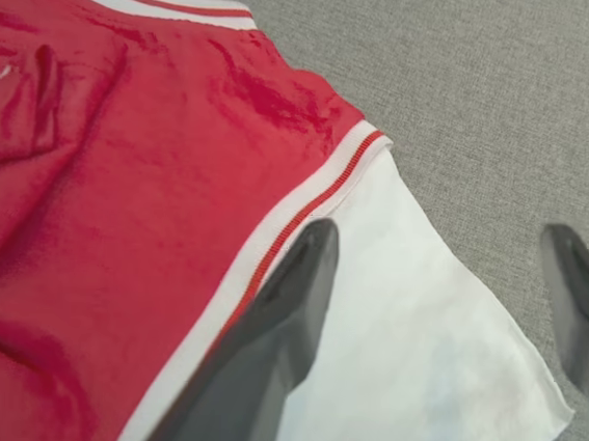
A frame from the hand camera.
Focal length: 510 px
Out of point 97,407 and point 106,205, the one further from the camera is point 106,205.
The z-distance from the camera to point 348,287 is 18.7 cm.
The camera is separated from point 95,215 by 19.9 cm.
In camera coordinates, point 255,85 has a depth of 21.1 cm.
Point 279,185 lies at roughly 20.1 cm from the camera.
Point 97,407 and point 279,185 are 9.2 cm apart.
